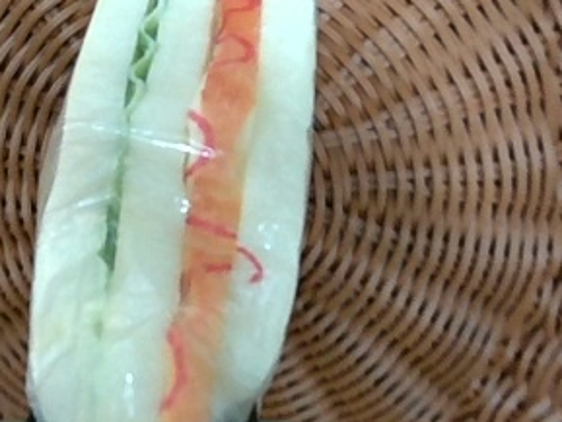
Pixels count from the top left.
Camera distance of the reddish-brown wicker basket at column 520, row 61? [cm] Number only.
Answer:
21.7
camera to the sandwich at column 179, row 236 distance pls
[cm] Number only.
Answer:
14.4
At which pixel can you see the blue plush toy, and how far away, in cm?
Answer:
not in frame
